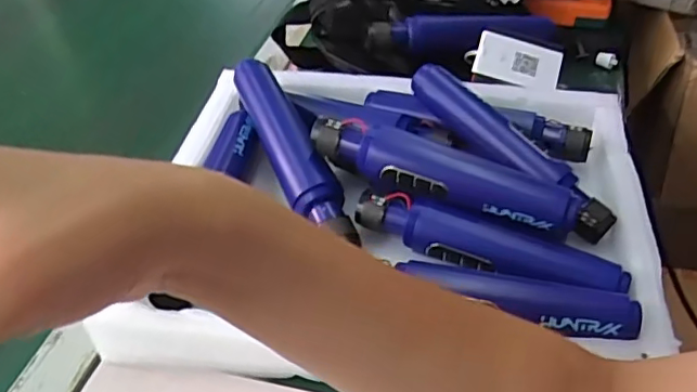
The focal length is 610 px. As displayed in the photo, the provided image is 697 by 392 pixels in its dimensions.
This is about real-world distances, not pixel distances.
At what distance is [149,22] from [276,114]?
552 millimetres

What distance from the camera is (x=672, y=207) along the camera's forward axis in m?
0.718

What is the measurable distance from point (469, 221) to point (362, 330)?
193 mm

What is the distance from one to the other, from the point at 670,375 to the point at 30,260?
0.267 metres

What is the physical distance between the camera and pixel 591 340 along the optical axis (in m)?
0.349

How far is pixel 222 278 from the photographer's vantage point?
0.710 feet

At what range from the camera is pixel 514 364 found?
269 millimetres

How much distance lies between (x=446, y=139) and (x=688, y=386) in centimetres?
26.6

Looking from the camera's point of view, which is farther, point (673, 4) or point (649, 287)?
point (673, 4)

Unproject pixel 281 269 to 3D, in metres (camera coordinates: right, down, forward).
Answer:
(-0.023, 0.026, 0.219)

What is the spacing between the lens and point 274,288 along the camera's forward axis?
0.726 ft

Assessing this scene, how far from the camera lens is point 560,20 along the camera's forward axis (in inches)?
27.29

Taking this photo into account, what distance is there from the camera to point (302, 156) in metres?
0.452

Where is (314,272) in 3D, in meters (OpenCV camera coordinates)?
(-0.012, 0.028, 0.223)

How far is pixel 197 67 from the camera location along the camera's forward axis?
3.273 feet

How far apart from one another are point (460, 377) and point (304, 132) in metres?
0.247

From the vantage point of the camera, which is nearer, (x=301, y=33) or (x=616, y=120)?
(x=616, y=120)

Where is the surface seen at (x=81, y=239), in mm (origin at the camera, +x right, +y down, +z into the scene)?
(-69, 12, 170)

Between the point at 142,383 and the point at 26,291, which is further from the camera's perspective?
the point at 142,383

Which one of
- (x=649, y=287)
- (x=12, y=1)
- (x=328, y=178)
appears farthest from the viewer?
(x=12, y=1)

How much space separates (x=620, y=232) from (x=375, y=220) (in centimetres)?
17.6

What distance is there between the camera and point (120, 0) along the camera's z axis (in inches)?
36.83

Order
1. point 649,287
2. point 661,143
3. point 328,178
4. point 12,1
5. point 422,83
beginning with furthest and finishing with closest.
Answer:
point 12,1
point 661,143
point 422,83
point 328,178
point 649,287
